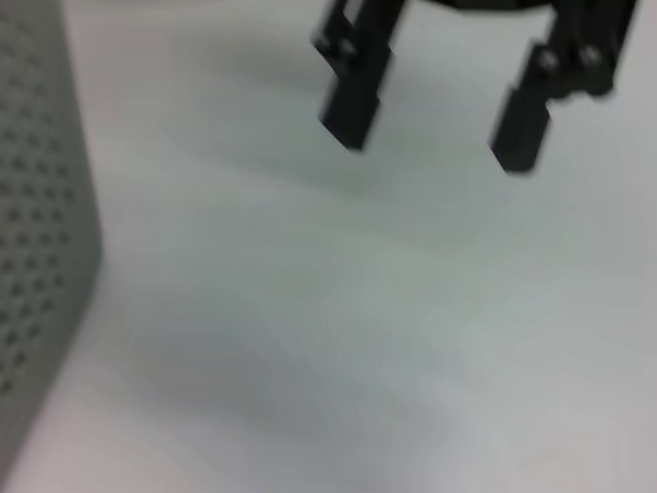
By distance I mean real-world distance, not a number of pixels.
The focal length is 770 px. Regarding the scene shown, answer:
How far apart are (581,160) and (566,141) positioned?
14 millimetres

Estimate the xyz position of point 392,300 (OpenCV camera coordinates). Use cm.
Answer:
(2.5, 2.1, 29.6)

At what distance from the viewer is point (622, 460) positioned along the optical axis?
0.26m

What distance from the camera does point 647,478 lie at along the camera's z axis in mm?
252

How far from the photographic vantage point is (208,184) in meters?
0.34

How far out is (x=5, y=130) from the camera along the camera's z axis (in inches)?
7.92

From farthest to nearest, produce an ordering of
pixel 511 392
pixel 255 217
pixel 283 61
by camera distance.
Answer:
pixel 283 61 > pixel 255 217 > pixel 511 392

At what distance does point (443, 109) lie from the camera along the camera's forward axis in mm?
378

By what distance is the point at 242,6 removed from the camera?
0.43m

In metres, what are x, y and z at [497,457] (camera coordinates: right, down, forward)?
(0.056, 0.070, 0.255)

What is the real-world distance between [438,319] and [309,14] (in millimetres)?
216

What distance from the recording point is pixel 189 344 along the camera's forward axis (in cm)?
27.8

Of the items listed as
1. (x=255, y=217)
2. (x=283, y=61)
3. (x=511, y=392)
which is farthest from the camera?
(x=283, y=61)

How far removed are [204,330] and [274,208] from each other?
0.226 feet

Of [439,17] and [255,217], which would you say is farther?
[439,17]

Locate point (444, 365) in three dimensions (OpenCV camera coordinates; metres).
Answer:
(0.042, 0.043, 0.278)

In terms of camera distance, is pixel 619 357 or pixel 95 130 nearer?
pixel 619 357

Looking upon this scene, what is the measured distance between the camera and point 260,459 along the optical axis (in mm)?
250

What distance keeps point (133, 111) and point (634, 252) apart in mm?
233

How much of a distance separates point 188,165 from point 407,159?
0.10 meters

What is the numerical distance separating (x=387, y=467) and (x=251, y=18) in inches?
10.68

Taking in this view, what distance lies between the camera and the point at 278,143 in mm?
356

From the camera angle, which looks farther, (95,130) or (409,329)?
(95,130)
